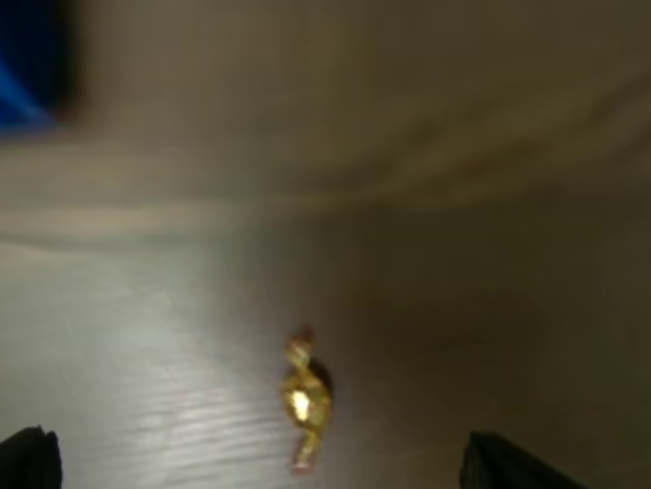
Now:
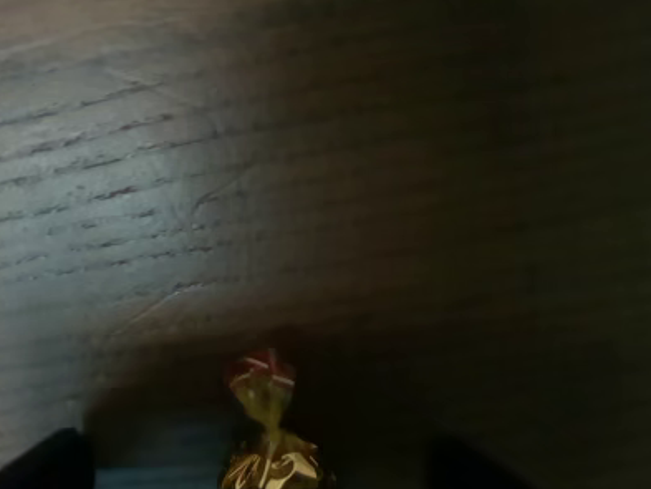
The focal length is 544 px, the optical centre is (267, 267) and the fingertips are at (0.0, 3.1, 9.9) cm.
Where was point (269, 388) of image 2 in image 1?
[300, 353]
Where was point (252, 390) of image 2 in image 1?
[293, 354]
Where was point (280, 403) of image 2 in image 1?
[305, 359]
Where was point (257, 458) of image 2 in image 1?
[299, 372]
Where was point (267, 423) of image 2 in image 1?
[302, 359]
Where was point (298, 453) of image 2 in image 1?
[313, 376]
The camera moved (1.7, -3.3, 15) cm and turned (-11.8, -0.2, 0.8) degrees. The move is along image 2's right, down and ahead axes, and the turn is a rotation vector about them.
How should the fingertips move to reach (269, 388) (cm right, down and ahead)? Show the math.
Match in image 1: (300, 353)
Lens distortion: small
Without the rotation = (300, 353) rotated by (11.8, 0.2, -0.8) degrees = (302, 240)
Disparity in y = 240 - 388 = -148 px
Pixels from centre = 240 - 267 = -27 px
Depth = (focal length * move down - pixels from centre * move ahead) / disparity = (544 * (-3.3) - (-27) * 15) / (-148) = (-1795.2 - (-405)) / (-148) = -1390.2 / (-148) = 9.4 cm
Right of the camera = (x - centre x) * depth / focal length = (269 - 267) * 9.4 / 544 = 0.0 cm
Down from the camera = (y - centre y) * depth / focal length = (388 - 267) * 9.4 / 544 = 2.1 cm
From the fingertips = (right, down, depth) - fingertips = (0.0, 2.1, 9.4) - (0.0, 3.1, 9.9) = (0.0, -1.0, -0.5) cm
Between the fingers? maybe
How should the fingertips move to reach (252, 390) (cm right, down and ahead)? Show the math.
Match in image 1: (293, 354)
Lens distortion: small
Without the rotation = (293, 354) rotated by (11.8, 0.2, -0.8) degrees = (295, 241)
Disparity in y = 241 - 390 = -149 px
Pixels from centre = 241 - 267 = -26 px
Depth = (focal length * move down - pixels from centre * move ahead) / disparity = (544 * (-3.3) - (-26) * 15) / (-149) = (-1795.2 - (-390)) / (-149) = -1405.2 / (-149) = 9.4 cm
Right of the camera = (x - centre x) * depth / focal length = (252 - 267) * 9.4 / 544 = -0.3 cm
Down from the camera = (y - centre y) * depth / focal length = (390 - 267) * 9.4 / 544 = 2.1 cm
From the fingertips = (right, down, depth) - fingertips = (-0.3, 2.1, 9.4) - (0.0, 3.1, 9.9) = (-0.3, -1.0, -0.5) cm
Between the fingers? maybe
